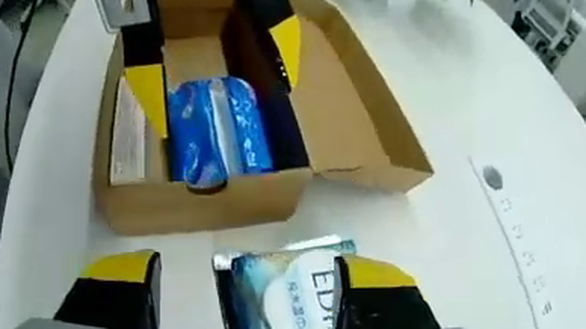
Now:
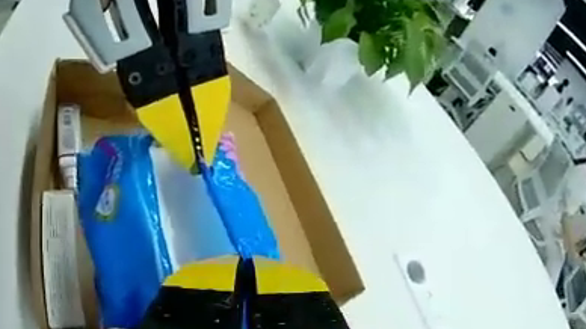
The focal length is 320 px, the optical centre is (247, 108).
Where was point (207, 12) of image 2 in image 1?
moved
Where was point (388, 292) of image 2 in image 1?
[461, 187]
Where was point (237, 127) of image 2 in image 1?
[302, 34]
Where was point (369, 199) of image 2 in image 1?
[440, 103]
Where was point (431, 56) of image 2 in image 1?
out of view
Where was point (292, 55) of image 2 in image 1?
out of view
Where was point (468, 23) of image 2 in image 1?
out of view
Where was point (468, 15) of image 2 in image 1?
out of view
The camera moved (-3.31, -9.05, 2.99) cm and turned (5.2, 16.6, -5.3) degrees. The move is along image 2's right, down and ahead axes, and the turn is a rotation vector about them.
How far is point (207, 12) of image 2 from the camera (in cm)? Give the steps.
Same point in image 1: it moved, so can't triangulate
Depth: about 13.7 cm
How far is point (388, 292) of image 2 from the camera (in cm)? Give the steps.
Same point in image 1: (461, 187)
Lens distortion: too large to triangulate
Depth: about 34.8 cm
